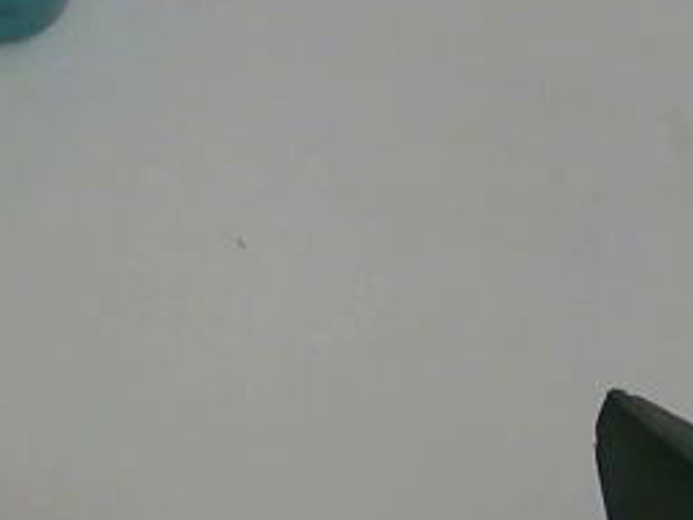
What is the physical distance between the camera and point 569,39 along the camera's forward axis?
0.713 metres

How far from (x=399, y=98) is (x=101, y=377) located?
0.848 feet

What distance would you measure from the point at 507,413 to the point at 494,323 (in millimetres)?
51

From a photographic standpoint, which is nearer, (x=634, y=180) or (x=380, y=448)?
(x=380, y=448)

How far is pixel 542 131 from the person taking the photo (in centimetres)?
65.1

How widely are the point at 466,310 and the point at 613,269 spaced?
4.07 inches

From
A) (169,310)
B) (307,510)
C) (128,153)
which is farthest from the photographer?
(128,153)

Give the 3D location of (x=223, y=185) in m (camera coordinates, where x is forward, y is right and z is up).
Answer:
(0.546, -0.064, 0.038)

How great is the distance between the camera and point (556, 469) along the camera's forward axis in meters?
0.512

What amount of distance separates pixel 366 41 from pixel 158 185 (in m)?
0.181

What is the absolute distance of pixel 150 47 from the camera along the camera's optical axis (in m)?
0.586

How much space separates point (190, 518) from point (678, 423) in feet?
1.113

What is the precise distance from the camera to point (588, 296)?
0.585 meters

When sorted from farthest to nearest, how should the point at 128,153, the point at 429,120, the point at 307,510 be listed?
the point at 429,120
the point at 128,153
the point at 307,510

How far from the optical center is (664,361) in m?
0.575

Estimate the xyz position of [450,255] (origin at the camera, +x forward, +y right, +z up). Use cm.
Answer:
(56.8, 5.5, 0.2)

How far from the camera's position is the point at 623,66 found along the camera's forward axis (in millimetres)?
716

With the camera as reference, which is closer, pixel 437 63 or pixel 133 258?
pixel 133 258

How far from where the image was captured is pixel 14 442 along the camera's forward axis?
0.433m

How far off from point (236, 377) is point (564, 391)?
17.1cm

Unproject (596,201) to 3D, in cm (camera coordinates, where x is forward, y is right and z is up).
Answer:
(63.1, 14.6, 3.4)

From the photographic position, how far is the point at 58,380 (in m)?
0.455

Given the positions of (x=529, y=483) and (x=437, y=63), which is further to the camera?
(x=437, y=63)
